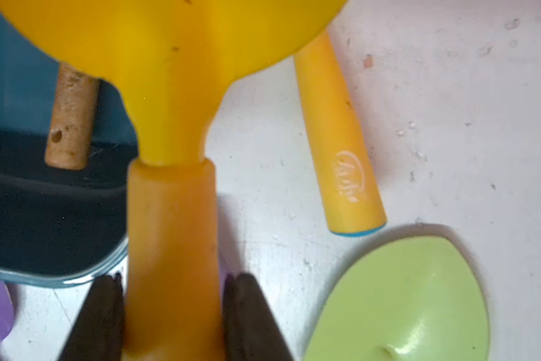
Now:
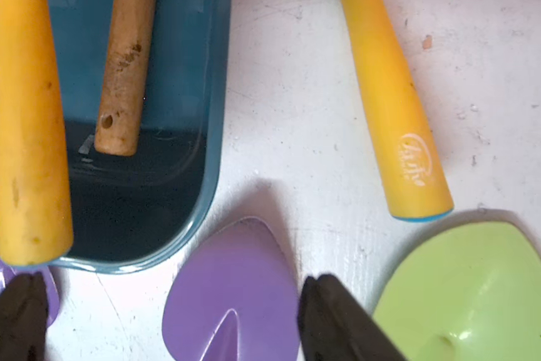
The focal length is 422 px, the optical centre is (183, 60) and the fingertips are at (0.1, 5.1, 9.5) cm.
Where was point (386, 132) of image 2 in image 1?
[323, 149]
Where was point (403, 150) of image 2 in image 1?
[338, 166]
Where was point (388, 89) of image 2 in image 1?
[325, 107]
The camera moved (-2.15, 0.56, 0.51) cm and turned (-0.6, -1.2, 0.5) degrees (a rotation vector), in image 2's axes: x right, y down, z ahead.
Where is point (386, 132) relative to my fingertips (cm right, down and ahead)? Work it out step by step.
Match in image 1: (323, 149)
Lens distortion: small
Corrected for the turn = (323, 149) rotated by (0.6, 1.2, -0.5) degrees = (333, 144)
Disparity in x = 333 - 386 = -53 px
Pixels from centre = 333 - 183 = 150 px
Depth = (focal length * move right - pixels from centre * move ahead) / disparity = (422 * (-2.15) - 150 * 0.51) / (-53) = (-907.3 - 76.5) / (-53) = -983.8 / (-53) = 18.6 cm
Right of the camera: about 9.0 cm
Down from the camera: about 3.0 cm
Offset = (right, down, depth) - fingertips = (9.0, 3.0, 18.6) - (0.1, 5.1, 9.5) = (8.9, -2.1, 9.1) cm
Would the fingertips close on that exact spot? no
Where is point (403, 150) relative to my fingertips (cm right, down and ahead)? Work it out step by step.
Match in image 1: (338, 166)
Lens distortion: small
Corrected for the turn = (338, 166) rotated by (0.6, 1.2, -0.5) degrees = (349, 161)
Disparity in x = 349 - 403 = -54 px
Pixels from centre = 349 - 183 = 166 px
Depth = (focal length * move right - pixels from centre * move ahead) / disparity = (422 * (-2.15) - 166 * 0.51) / (-54) = (-907.3 - 84.66) / (-54) = -991.96 / (-54) = 18.4 cm
Right of the camera: about 9.6 cm
Down from the camera: about 3.7 cm
Offset = (right, down, depth) - fingertips = (9.6, 3.7, 18.4) - (0.1, 5.1, 9.5) = (9.5, -1.4, 8.9) cm
Would the fingertips close on that exact spot? no
